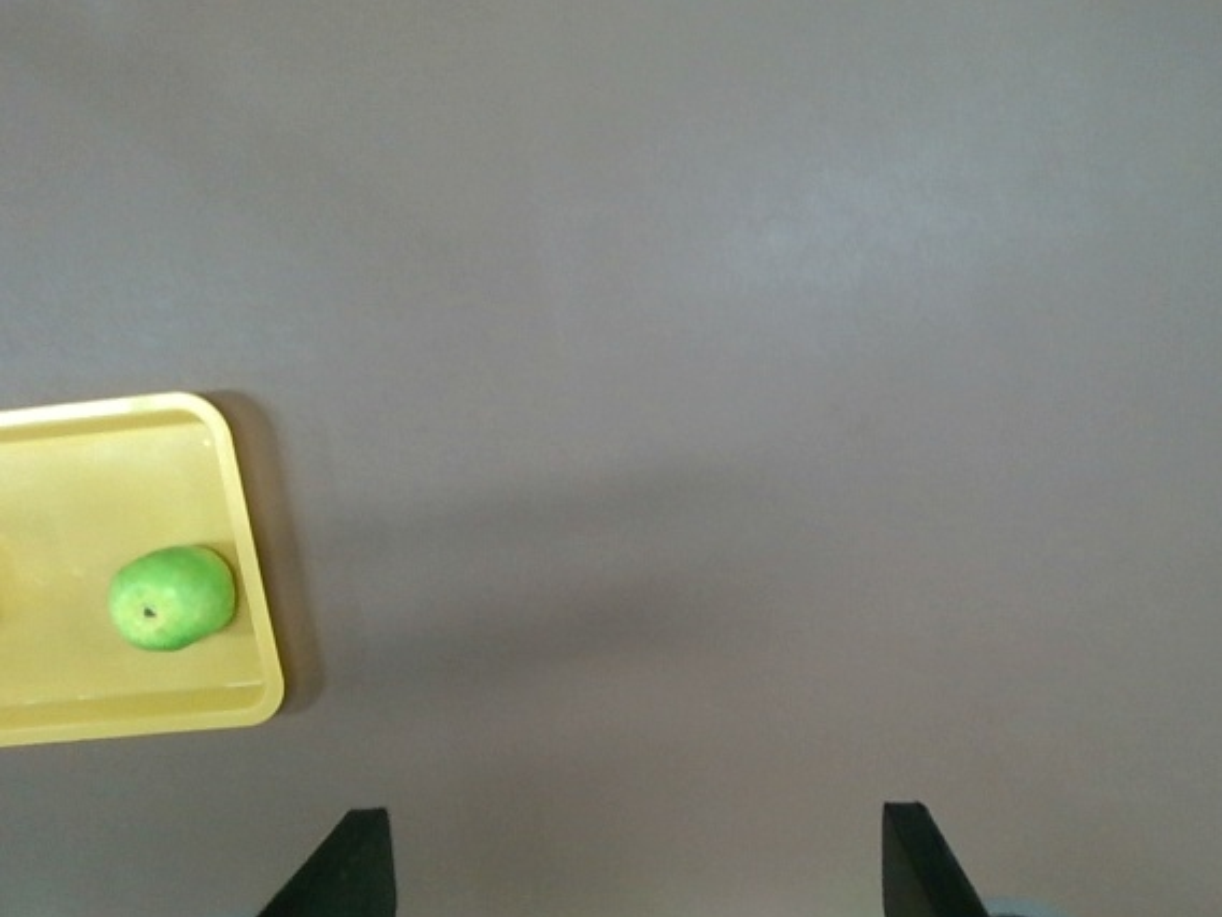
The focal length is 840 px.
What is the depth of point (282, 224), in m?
0.601
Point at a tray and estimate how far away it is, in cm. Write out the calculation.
Pixel: (108, 481)
Edge pixels: (116, 400), (143, 732)
Size in pixels = √((143 - 116)² + (732 - 400)²) = 333 px
Real size ≈ 26.7 cm
Distance = focal length · real size / size in pixels = 840 · 26.7 / 333 = 67.4 cm
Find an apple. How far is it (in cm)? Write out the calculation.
Pixel: (175, 595)
Edge pixels: (151, 554), (195, 643)
Size in pixels = √((195 - 151)² + (643 - 554)²) = 99 px
Real size ≈ 7.2 cm
Distance = focal length · real size / size in pixels = 840 · 7.2 / 99 = 61.1 cm
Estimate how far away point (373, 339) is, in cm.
61.6
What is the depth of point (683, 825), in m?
0.690
